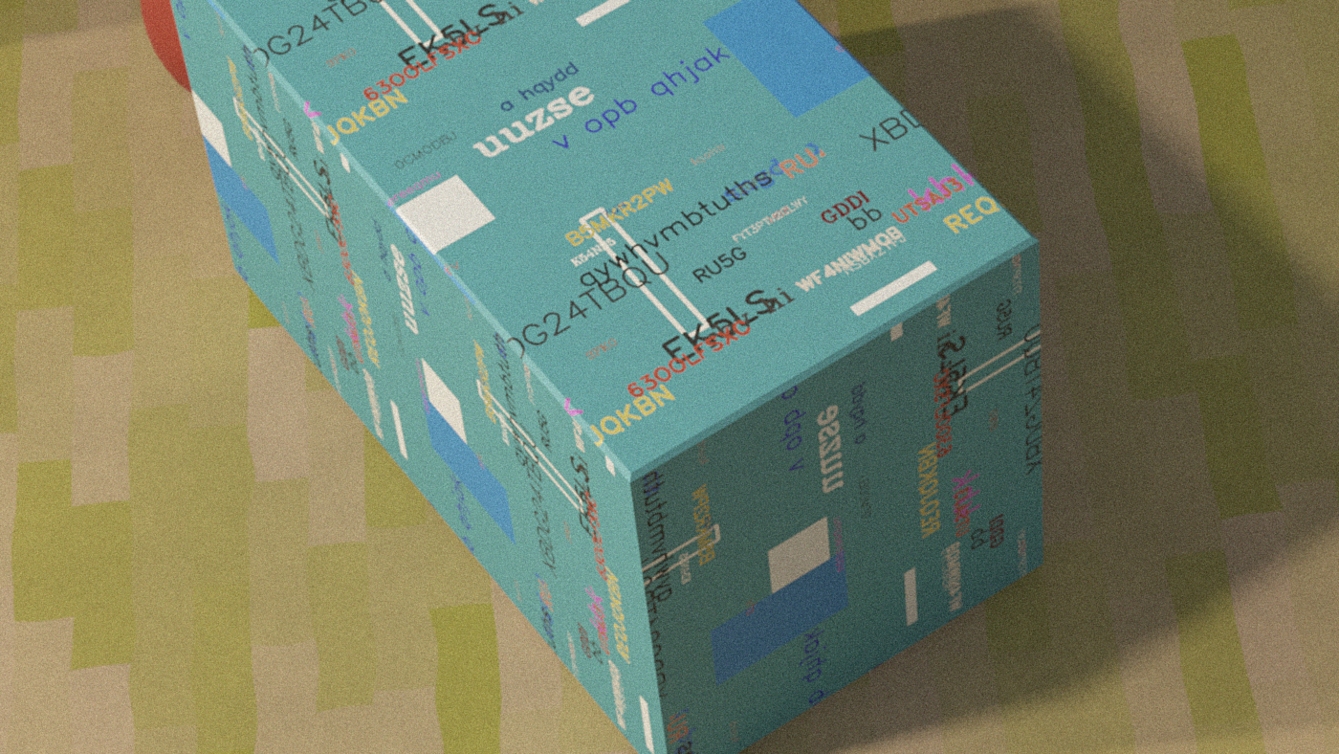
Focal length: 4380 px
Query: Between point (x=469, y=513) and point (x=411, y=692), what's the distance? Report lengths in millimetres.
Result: Best guess: 29 mm.
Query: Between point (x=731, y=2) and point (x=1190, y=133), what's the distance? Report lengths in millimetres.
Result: Best guess: 115 mm.
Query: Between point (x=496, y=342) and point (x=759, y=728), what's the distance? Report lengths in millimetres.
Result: Best guess: 82 mm.
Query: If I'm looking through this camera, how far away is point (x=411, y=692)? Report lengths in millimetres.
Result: It's roughly 679 mm from the lens.
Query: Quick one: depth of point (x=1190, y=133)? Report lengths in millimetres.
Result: It's 738 mm away.
